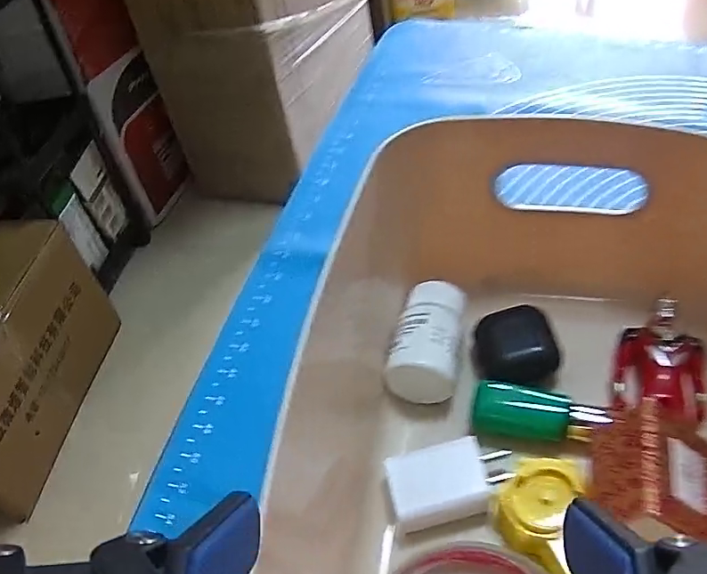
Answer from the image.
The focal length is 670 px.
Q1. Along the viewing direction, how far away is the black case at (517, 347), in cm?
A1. 34.8

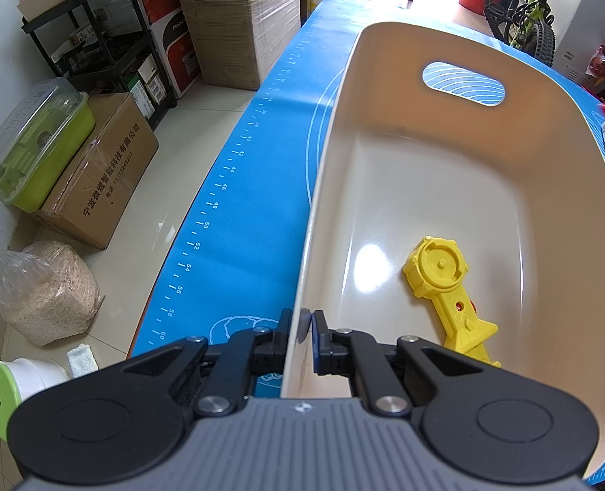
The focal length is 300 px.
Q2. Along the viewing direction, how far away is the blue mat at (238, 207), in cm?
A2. 25.5

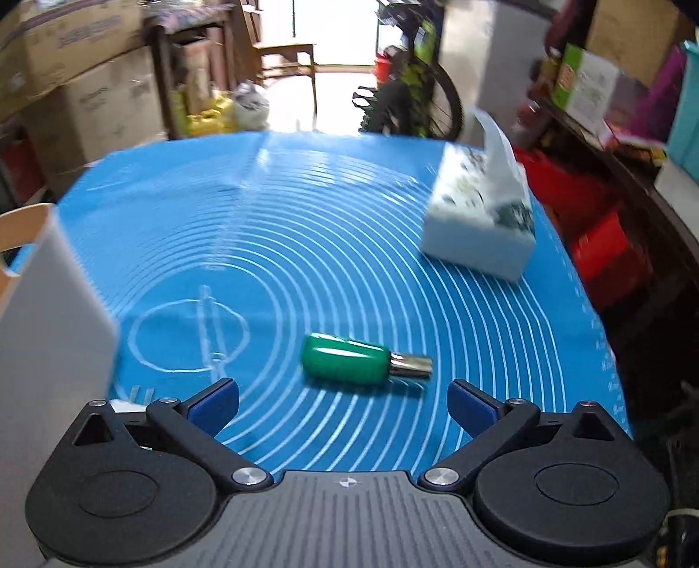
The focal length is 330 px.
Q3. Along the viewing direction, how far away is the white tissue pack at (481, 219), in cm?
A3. 22.7

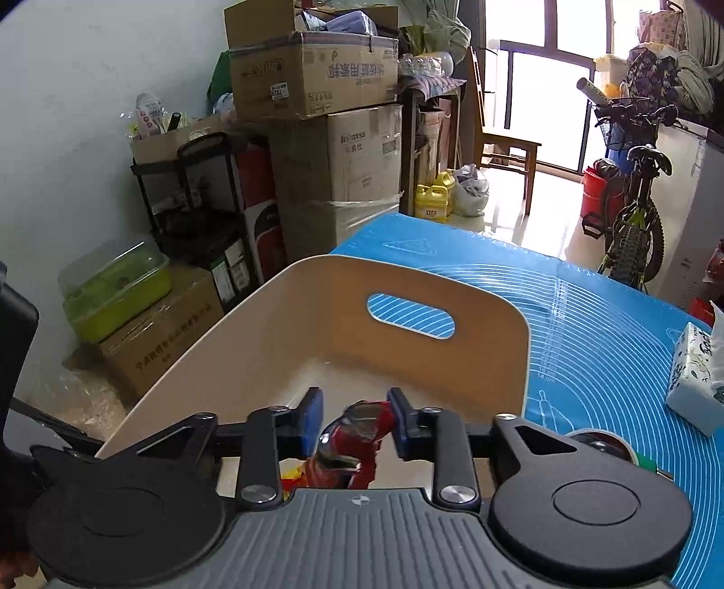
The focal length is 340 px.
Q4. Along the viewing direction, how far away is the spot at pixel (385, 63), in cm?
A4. 84.1

